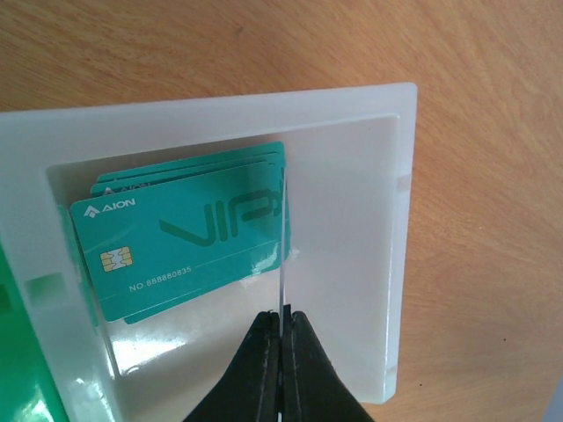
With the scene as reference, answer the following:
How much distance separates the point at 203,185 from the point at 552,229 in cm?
46.8

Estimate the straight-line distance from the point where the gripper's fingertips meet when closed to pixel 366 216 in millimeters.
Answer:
61

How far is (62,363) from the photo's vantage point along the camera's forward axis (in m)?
0.077

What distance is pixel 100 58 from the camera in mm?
133

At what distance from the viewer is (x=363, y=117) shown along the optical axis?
10.7 centimetres

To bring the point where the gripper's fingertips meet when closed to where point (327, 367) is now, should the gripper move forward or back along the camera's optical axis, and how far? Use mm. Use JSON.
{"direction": "back", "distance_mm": 32}

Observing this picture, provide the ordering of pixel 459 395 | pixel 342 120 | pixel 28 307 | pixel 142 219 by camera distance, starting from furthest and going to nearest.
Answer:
1. pixel 459 395
2. pixel 142 219
3. pixel 342 120
4. pixel 28 307

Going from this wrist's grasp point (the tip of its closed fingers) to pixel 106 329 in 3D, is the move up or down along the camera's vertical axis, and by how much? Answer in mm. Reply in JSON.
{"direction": "down", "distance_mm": 22}

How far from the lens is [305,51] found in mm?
179

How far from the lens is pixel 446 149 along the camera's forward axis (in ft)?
0.872

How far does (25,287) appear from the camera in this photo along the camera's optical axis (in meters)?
0.069

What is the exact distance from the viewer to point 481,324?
15.29 inches

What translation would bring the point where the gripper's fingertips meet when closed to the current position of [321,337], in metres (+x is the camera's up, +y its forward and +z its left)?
(-0.038, 0.096, -0.023)

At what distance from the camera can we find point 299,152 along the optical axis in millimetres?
164

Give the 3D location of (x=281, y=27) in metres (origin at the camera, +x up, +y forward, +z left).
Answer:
(0.089, 0.169, -0.001)

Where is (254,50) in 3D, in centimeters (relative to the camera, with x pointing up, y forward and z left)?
(7.6, 16.4, 1.2)

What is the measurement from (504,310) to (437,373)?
0.419 feet

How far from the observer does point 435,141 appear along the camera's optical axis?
256 millimetres

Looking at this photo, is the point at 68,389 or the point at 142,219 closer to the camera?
the point at 68,389

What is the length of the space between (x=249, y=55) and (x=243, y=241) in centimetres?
9.0

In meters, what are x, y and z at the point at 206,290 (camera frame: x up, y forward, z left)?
(-0.040, 0.169, 0.036)

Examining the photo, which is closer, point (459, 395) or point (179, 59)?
point (179, 59)

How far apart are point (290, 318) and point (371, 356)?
0.087 metres

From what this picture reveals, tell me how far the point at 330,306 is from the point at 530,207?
12.78 inches

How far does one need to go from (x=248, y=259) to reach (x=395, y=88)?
0.108 m

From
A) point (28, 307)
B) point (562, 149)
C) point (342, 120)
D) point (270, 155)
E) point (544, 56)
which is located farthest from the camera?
point (562, 149)

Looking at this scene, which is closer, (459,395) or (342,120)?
(342,120)
